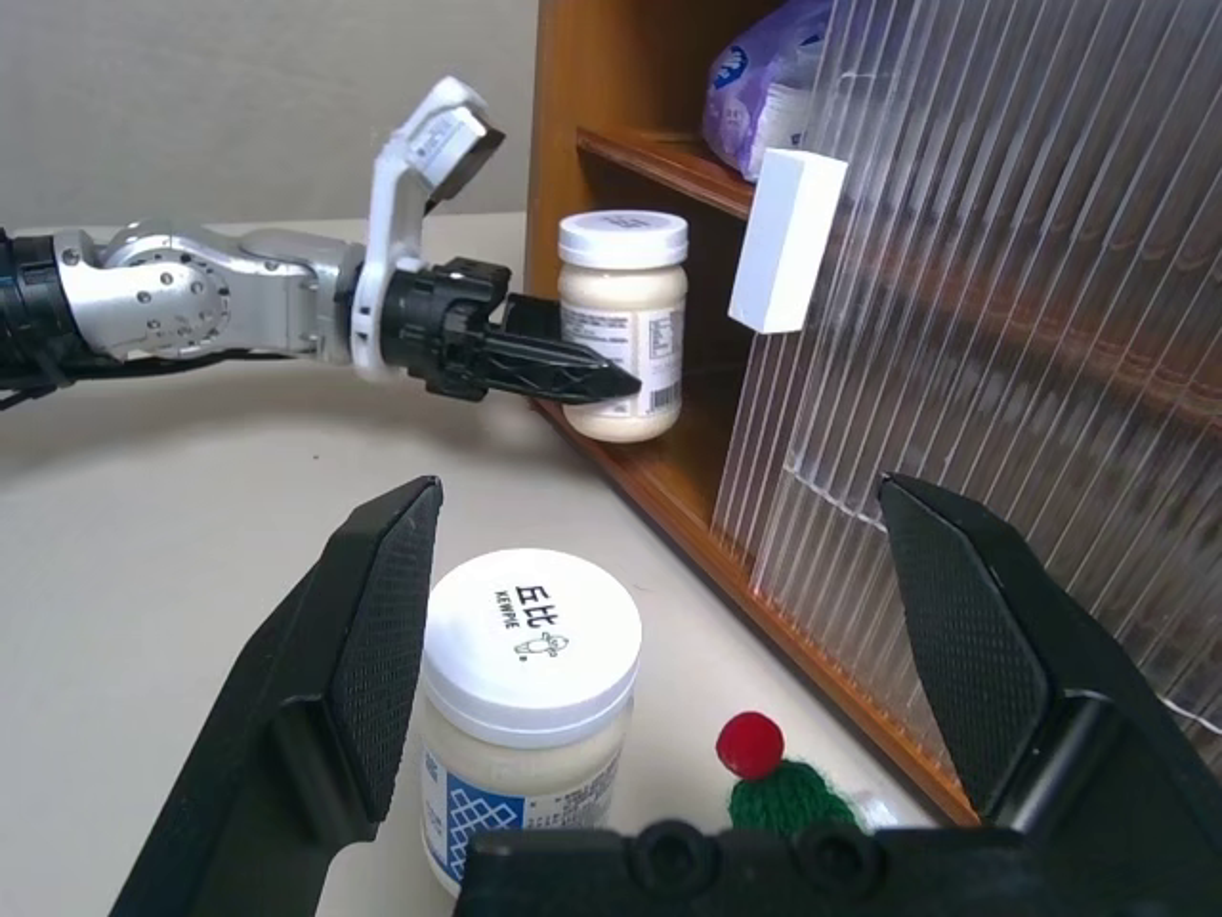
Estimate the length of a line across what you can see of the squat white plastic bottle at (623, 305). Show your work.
Physical size ≈ 10.4 cm
Edge pixels: (623, 211), (623, 442)
Size in the image = 442 − 211 = 231 px
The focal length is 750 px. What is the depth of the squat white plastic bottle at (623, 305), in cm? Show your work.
Depth = focal length × physical size ÷ size in the image = 750 × 10.4 ÷ 231 = 33.8 cm
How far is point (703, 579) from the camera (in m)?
0.34
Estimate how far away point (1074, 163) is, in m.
0.17
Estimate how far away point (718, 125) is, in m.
0.33
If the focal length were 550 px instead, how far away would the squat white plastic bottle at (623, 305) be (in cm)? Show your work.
Depth = focal length × physical size ÷ size in the image = 550 × 10.4 ÷ 231 = 24.8 cm
